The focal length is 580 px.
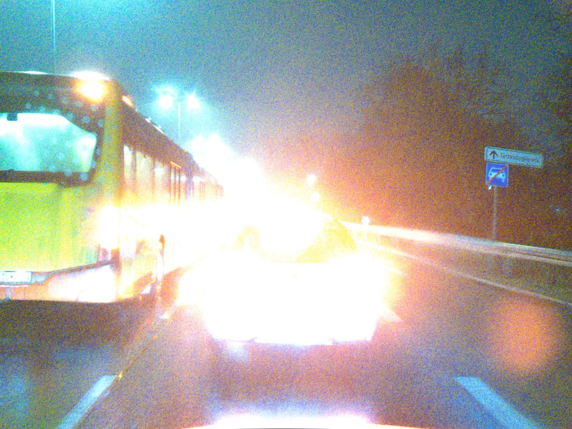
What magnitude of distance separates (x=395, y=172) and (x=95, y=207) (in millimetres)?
35068

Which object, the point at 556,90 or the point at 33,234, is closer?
the point at 33,234

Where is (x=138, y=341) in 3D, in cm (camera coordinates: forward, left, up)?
(672, 172, -141)

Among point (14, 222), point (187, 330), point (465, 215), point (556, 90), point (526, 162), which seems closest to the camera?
point (14, 222)

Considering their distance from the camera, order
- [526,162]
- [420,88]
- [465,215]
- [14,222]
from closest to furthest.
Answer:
[14,222] → [526,162] → [465,215] → [420,88]

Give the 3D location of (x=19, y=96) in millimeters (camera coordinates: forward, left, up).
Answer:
(6794, 3158, 1333)

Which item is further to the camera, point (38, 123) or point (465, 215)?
point (465, 215)

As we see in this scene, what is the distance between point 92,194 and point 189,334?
2.00 metres

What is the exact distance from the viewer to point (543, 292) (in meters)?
11.0

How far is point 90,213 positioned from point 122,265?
712 millimetres

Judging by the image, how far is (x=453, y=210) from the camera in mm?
29578

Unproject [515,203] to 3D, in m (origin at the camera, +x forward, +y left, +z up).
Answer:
(42.34, -16.76, 0.76)

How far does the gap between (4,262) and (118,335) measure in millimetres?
1564

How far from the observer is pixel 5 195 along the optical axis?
678 centimetres

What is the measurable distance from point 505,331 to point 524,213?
37091 millimetres

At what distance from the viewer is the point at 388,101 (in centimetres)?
3012

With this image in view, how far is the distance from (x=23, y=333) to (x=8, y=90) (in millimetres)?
2788

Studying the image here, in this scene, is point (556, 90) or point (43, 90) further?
point (556, 90)

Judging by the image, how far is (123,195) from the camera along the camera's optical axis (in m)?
7.06

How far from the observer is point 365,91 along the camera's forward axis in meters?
53.2

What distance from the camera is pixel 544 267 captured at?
1415 cm

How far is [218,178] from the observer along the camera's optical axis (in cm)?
2422

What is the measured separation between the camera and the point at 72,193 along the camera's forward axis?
6.83 meters
